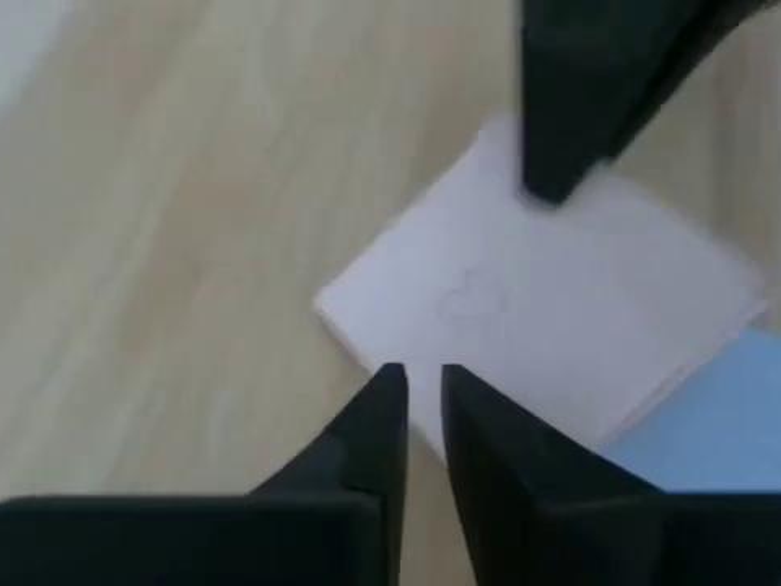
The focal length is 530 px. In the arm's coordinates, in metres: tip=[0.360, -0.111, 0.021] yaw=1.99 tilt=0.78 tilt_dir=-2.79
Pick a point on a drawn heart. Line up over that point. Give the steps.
Drawn heart: pixel (474, 301)
Where the gripper would land: (410, 420)
Error right in the image ≈ 0.013 m
Error up in the image ≈ 0.025 m
Image right, in the arm's axes = (cos(yaw), sin(yaw)) = (cos(1.99), sin(1.99)) = (-0.407, 0.913)
Image up, in the arm's axes = (-sin(yaw), cos(yaw)) = (-0.913, -0.407)
Move = error right × image right + error up × image up = 0.013 × (-0.407, 0.913) + 0.025 × (-0.913, -0.407) = (-0.028, 0.002) m
Goal = tip + move = (0.360, -0.111) + (-0.028, 0.002) = (0.332, -0.109) m
Length of the move = √((-0.028)² + 0.002²) = 0.028 m
Already lined up (within 0.02 m)? 0.028 ≥ 0.02, so no
